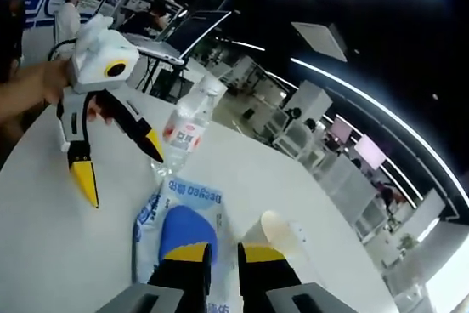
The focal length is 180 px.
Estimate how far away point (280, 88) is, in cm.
470.3
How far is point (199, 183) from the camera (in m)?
0.340
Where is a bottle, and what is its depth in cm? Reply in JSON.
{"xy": [189, 121], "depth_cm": 24.1}
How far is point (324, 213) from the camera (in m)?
0.640
